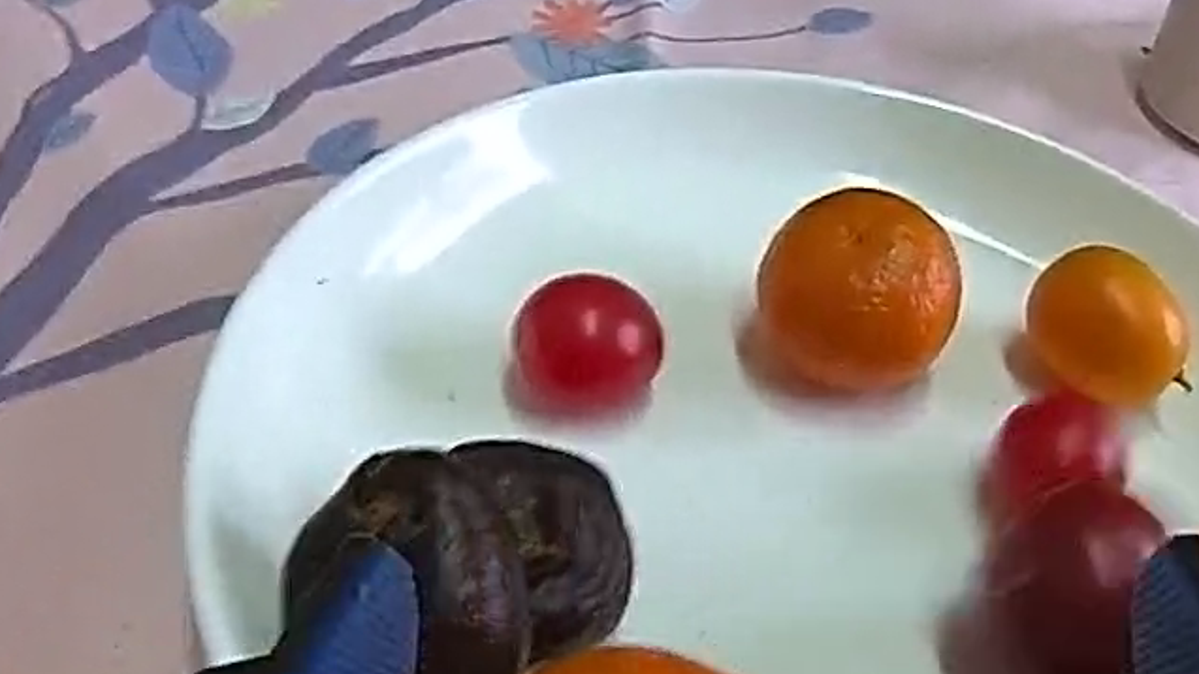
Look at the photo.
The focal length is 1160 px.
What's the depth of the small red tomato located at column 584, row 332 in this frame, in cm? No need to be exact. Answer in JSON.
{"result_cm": 23}
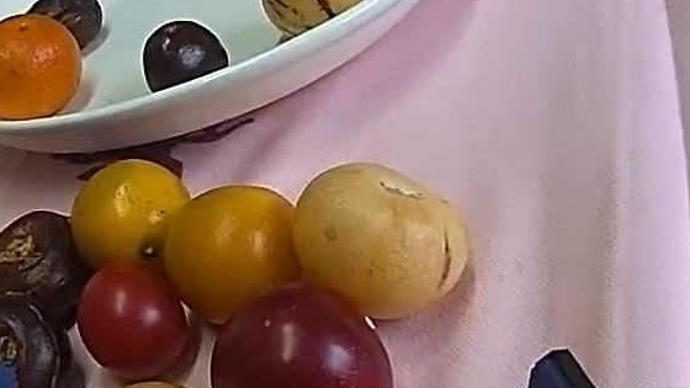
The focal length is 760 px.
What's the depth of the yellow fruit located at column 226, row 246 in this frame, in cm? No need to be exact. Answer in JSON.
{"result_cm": 19}
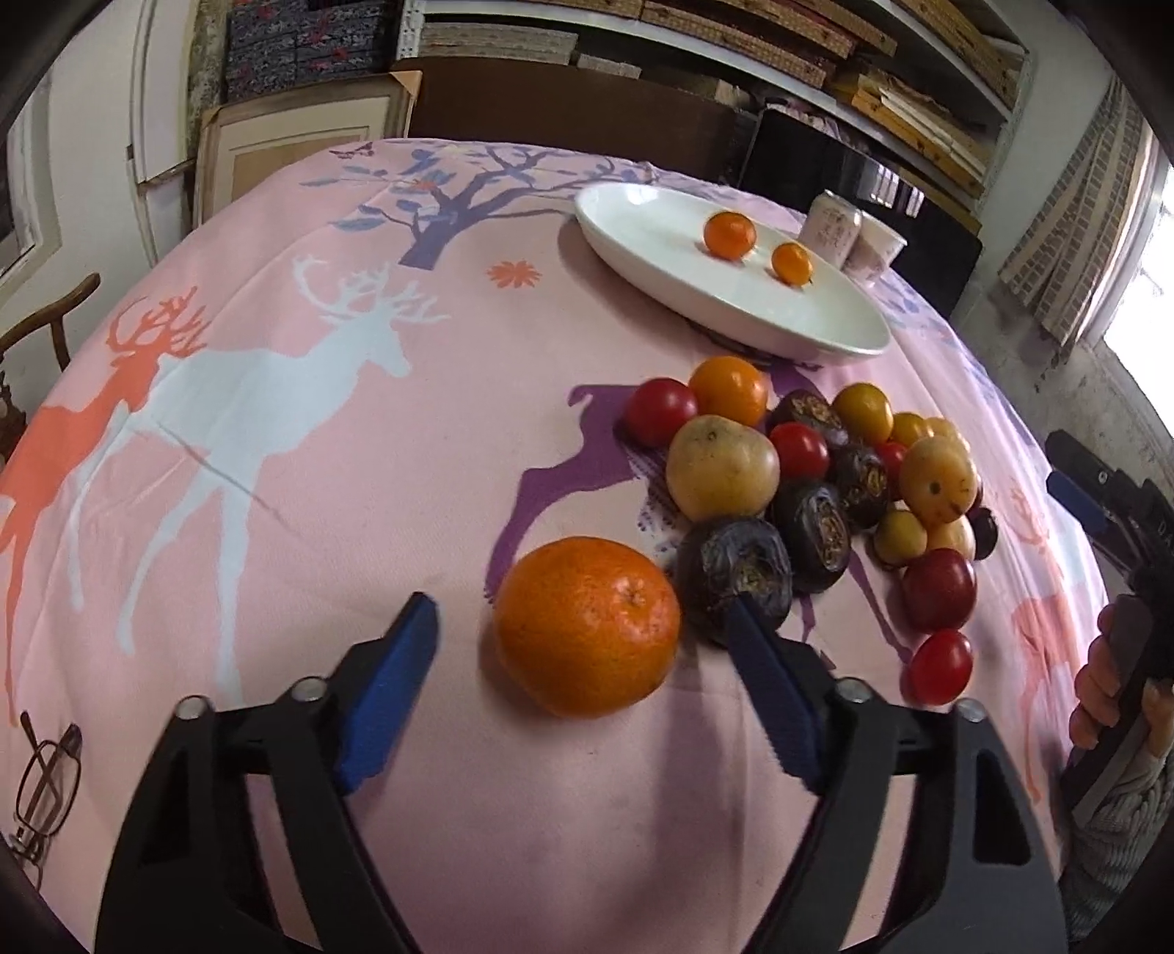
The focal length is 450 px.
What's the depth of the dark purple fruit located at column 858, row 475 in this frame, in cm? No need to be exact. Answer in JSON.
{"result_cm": 17}
